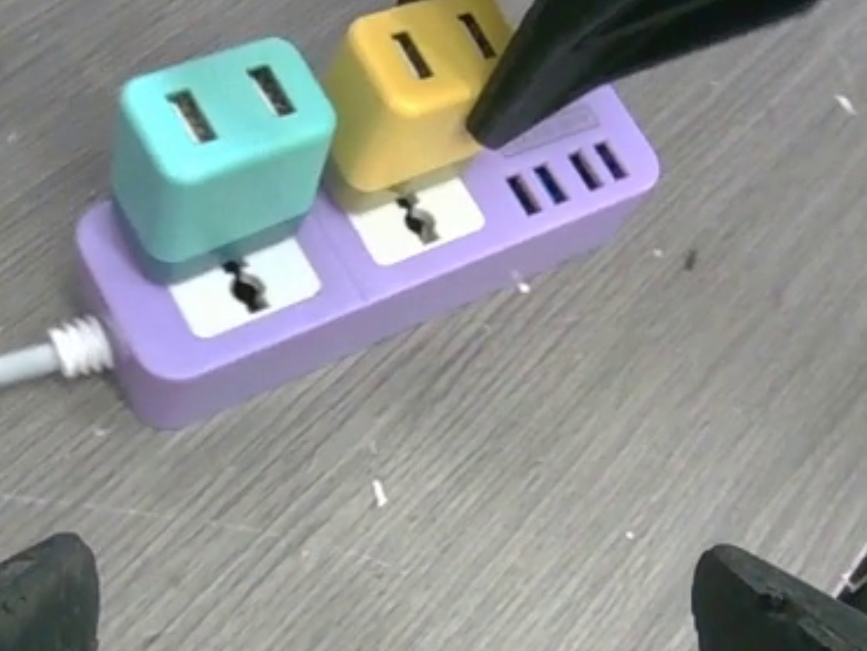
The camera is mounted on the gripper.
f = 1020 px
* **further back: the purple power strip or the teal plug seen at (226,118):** purple power strip
